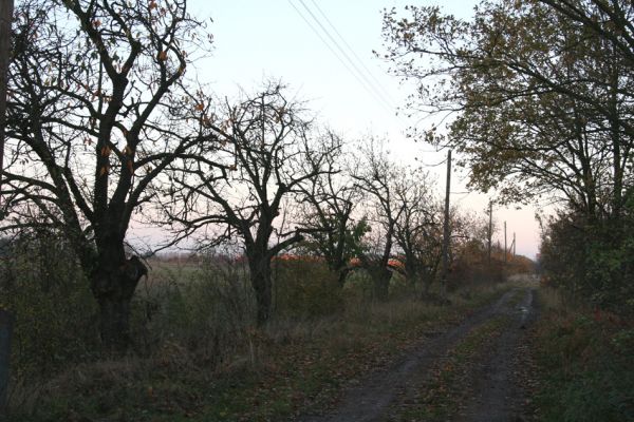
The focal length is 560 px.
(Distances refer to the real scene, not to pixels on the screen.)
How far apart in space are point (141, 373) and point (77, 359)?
2.59m

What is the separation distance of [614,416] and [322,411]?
396cm

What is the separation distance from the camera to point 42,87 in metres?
8.44

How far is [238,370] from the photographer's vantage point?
1047 centimetres

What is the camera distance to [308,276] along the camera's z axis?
2142cm

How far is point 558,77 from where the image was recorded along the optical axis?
1277 cm

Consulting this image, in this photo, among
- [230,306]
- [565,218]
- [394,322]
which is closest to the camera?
[230,306]

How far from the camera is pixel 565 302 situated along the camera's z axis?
80.5 ft

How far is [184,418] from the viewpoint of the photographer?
7.79 m

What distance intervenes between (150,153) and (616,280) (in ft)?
35.8

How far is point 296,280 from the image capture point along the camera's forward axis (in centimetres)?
2152

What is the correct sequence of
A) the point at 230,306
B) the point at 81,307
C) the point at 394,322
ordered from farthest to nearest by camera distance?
the point at 394,322, the point at 230,306, the point at 81,307

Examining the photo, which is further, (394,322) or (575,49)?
(394,322)

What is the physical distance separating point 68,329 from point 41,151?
3.73m

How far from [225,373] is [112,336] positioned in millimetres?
4073

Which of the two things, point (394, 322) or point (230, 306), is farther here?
point (394, 322)

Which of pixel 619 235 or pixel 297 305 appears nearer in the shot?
pixel 619 235

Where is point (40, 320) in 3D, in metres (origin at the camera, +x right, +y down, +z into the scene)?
(-5.07, 2.01, 10.27)

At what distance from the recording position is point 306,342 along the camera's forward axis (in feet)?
48.5

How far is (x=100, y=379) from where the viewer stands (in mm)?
9297

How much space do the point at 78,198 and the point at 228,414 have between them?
662 cm

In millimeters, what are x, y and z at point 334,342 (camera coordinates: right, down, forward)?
(447, 3373, 14367)

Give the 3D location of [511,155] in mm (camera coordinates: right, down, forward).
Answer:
(5518, -1570, 15859)
